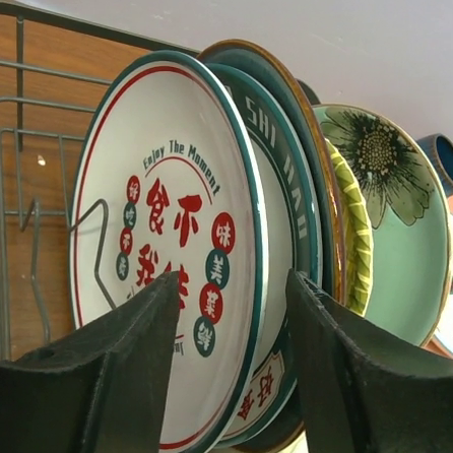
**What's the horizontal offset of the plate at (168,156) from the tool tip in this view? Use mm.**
Left by 31 millimetres

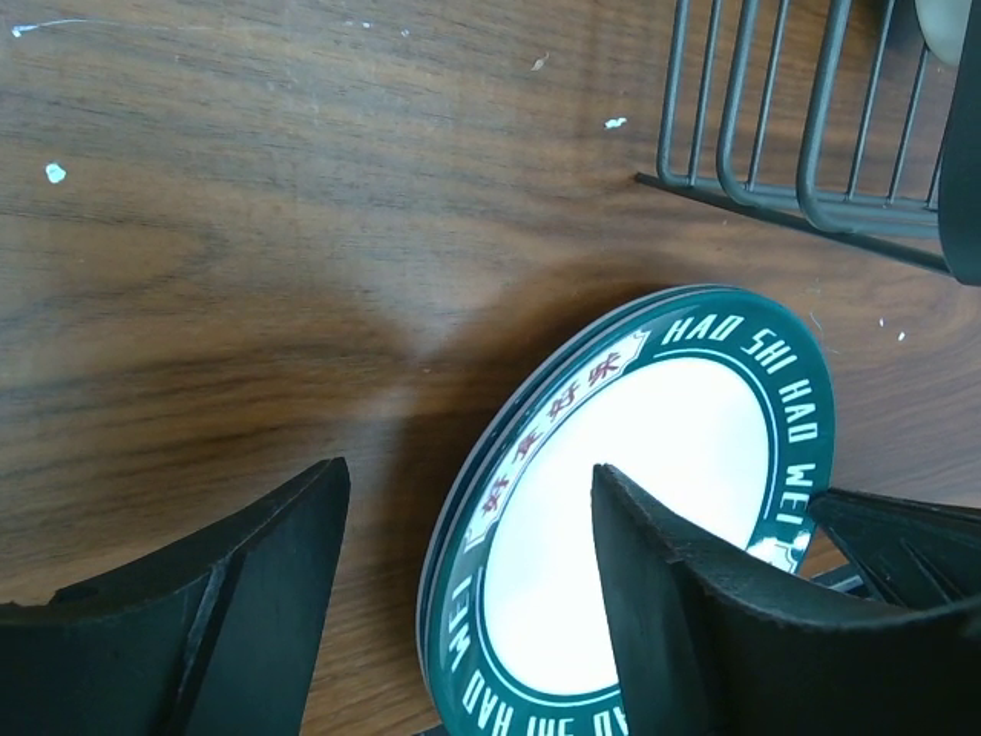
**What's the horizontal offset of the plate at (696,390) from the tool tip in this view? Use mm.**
Right by 86 millimetres

